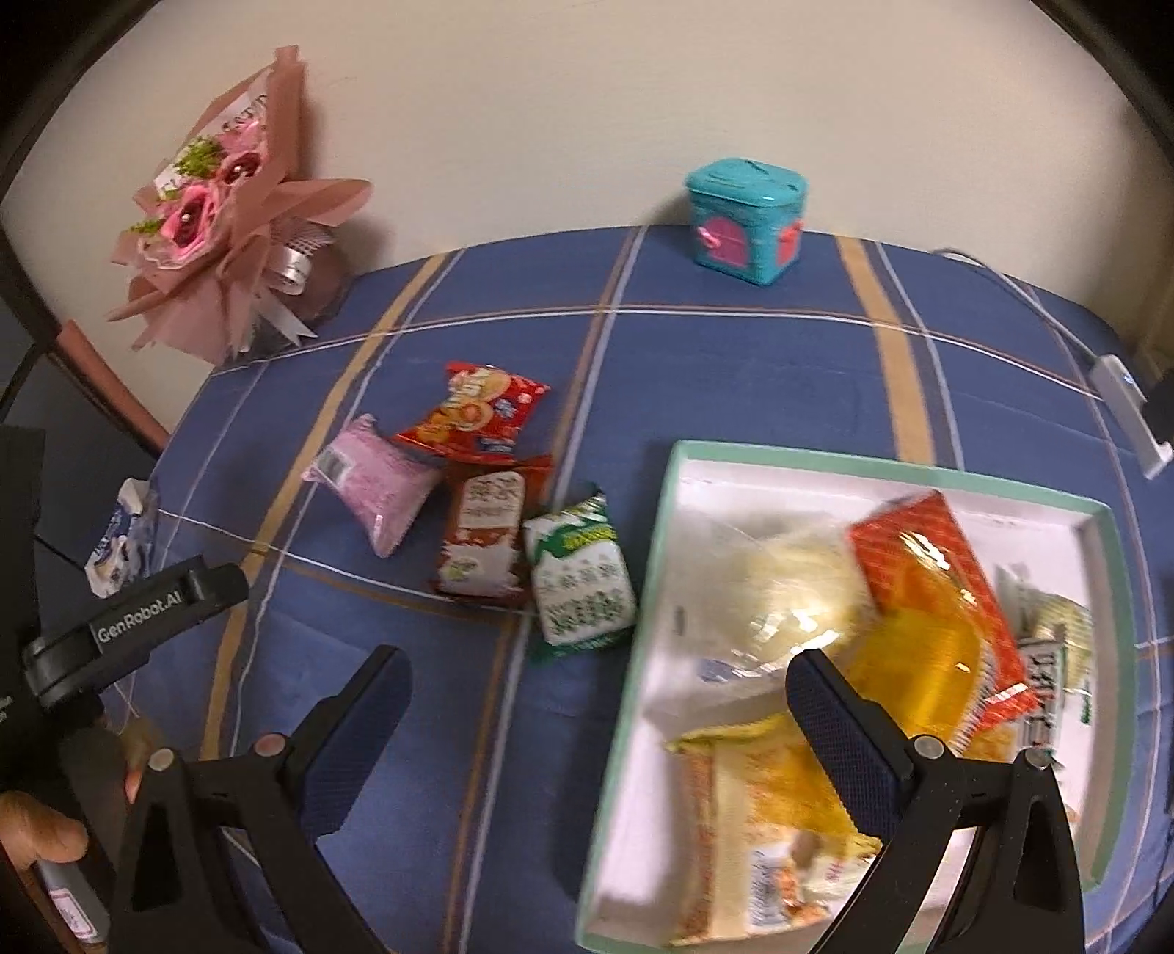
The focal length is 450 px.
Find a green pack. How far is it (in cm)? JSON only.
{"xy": [585, 597], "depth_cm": 18.9}
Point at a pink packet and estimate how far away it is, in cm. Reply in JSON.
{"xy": [385, 485], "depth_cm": 24.1}
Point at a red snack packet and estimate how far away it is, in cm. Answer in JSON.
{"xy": [486, 409], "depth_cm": 24.2}
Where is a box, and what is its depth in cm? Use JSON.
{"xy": [748, 207], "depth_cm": 24.6}
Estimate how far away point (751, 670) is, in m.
0.15
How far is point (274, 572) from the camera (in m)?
0.27
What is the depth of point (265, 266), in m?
0.29
